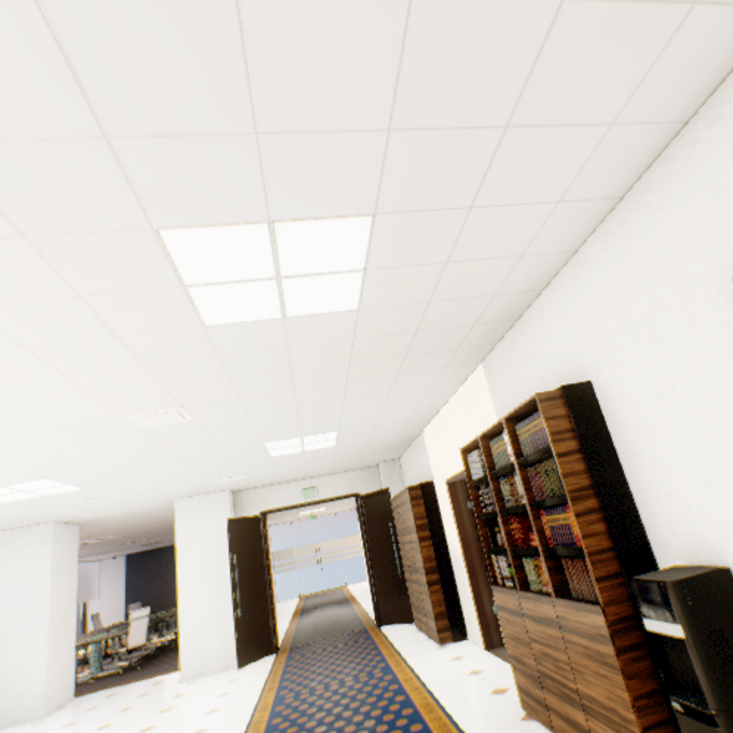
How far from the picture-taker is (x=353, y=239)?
2457mm

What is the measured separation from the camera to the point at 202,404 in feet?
14.7

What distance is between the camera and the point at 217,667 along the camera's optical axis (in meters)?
8.39

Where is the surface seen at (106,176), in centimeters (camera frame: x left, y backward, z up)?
(97, -183, 72)

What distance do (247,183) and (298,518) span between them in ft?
64.7

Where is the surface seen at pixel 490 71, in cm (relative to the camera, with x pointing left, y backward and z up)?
(-45, -164, 106)

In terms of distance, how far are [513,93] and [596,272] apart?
1.44 meters

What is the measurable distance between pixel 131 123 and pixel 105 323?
1508 mm

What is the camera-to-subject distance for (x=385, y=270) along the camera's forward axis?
2.80 metres

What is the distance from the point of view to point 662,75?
1.77 meters

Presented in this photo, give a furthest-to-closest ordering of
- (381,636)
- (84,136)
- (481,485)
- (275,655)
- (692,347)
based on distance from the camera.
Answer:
(275,655), (381,636), (481,485), (692,347), (84,136)

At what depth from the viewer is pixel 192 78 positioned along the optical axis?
152cm

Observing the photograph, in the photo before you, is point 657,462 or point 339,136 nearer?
point 339,136

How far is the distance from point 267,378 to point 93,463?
2.98m

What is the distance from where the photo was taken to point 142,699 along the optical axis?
25.1 ft

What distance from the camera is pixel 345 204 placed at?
2.19 meters

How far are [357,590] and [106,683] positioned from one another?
886 centimetres

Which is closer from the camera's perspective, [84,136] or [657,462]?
[84,136]

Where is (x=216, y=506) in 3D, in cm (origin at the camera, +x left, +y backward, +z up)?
(284, -931, -266)

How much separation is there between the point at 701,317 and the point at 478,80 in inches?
58.6

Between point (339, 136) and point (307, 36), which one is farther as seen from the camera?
point (339, 136)

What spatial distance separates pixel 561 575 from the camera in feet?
10.3

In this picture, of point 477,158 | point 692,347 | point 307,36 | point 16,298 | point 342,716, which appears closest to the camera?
point 307,36
